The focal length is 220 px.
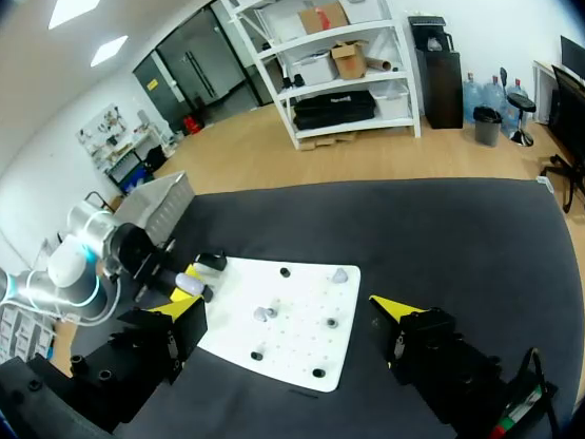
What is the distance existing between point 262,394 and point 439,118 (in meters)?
2.14

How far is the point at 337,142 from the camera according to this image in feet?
6.28

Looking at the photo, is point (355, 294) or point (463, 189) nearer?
point (355, 294)

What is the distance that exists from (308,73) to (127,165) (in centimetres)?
361.4

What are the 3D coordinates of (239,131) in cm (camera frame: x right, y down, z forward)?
(-78.8, -131.6, 309.5)

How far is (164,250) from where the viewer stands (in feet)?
1.12

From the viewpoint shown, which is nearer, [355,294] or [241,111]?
[355,294]

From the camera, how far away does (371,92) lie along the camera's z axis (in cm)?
157.9

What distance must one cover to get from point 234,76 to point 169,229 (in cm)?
382.6

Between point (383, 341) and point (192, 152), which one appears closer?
point (383, 341)

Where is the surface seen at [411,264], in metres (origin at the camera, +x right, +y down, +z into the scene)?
(0.151, 0.057, 0.251)

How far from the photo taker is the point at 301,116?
1.90 meters

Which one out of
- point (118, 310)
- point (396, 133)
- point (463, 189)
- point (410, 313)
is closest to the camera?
point (410, 313)

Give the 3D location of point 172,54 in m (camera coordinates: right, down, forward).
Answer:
(-2.287, -3.141, 2.903)

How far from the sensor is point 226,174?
2.30m

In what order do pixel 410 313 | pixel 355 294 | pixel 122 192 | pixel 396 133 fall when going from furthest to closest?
pixel 122 192 → pixel 396 133 → pixel 355 294 → pixel 410 313

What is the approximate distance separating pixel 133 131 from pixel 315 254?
15.943 ft

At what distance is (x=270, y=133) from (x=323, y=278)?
8.479 feet

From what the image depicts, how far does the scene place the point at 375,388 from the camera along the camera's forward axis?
171 millimetres

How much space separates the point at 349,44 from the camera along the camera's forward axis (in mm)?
1174

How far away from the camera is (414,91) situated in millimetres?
1313

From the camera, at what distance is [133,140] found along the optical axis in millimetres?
3424

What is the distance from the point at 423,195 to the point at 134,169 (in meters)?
3.95
